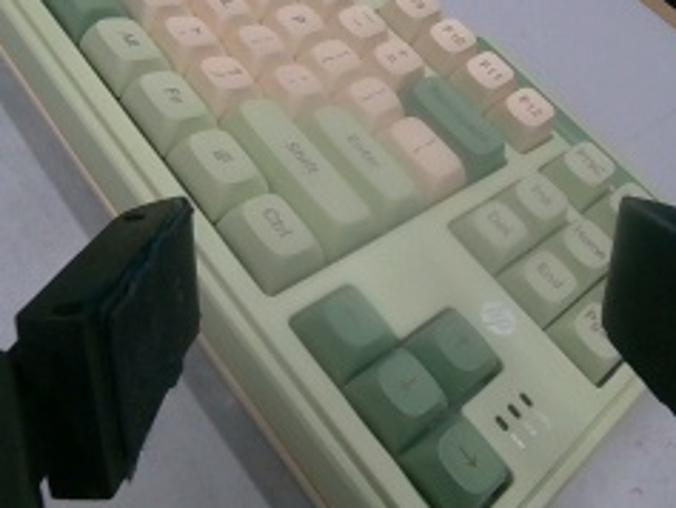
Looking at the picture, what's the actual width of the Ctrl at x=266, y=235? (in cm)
1.7 cm

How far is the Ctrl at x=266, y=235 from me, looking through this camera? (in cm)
14.6 cm

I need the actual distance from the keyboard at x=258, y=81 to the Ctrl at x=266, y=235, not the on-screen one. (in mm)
58 mm

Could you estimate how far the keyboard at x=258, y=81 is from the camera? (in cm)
18.3 cm

